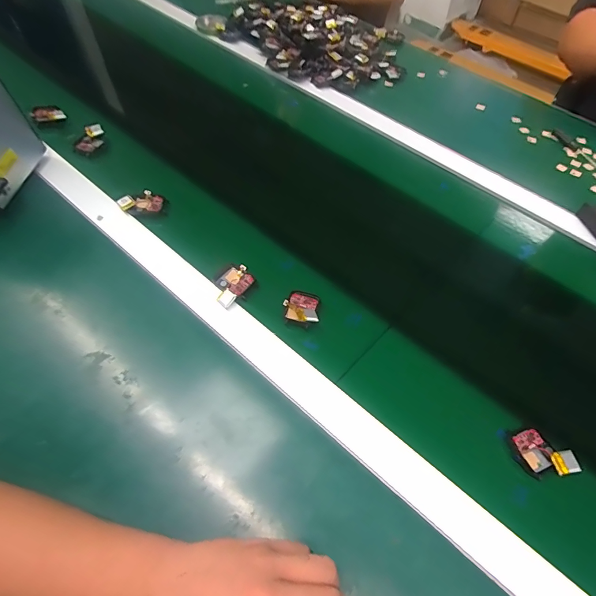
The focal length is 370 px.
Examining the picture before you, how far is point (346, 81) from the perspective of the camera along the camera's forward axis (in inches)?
28.37

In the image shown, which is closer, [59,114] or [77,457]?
[77,457]

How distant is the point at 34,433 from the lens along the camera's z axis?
0.347 metres

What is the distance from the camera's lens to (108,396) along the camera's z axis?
0.360 m

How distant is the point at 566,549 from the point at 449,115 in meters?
0.705

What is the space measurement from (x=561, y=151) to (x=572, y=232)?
21.1 cm

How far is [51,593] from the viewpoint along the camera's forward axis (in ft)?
0.749

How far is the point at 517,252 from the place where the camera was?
503mm

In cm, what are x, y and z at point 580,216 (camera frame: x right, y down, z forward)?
(40.8, -11.4, 51.4)

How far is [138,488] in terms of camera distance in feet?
1.041

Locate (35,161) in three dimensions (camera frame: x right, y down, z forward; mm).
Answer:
(-342, -174, 544)

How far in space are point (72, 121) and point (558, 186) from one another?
0.806 meters

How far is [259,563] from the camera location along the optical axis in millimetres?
222

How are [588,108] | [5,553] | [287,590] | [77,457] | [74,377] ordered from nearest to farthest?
[287,590] → [5,553] → [77,457] → [74,377] → [588,108]

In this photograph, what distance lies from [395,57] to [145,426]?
803 mm

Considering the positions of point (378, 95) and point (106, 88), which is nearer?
point (378, 95)

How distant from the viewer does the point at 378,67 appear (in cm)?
74.1

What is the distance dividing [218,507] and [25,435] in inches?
7.55

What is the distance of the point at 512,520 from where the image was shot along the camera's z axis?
0.407 metres

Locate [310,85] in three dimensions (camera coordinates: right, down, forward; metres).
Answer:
(0.030, -0.379, 0.722)

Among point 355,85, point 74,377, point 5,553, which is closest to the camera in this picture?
point 5,553

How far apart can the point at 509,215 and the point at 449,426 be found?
0.317 metres

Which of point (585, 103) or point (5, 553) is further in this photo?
point (585, 103)
